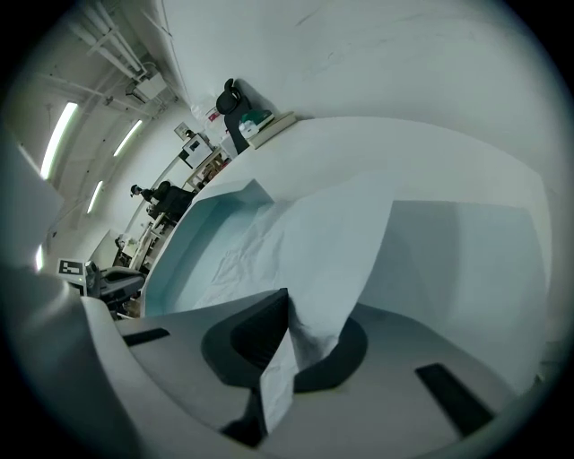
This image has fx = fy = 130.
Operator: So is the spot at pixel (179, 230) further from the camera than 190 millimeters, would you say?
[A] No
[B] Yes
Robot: [B]
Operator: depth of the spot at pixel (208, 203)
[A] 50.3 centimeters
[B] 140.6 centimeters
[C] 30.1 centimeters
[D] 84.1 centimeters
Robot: [C]
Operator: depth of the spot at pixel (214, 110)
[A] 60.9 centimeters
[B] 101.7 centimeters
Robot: [B]
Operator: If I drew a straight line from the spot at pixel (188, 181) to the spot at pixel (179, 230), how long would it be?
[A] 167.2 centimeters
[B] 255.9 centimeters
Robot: [B]
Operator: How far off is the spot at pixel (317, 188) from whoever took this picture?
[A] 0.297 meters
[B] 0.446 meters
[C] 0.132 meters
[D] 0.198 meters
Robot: [D]
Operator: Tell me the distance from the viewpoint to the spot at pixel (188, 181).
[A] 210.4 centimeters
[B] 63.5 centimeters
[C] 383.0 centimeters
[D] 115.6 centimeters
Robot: [A]
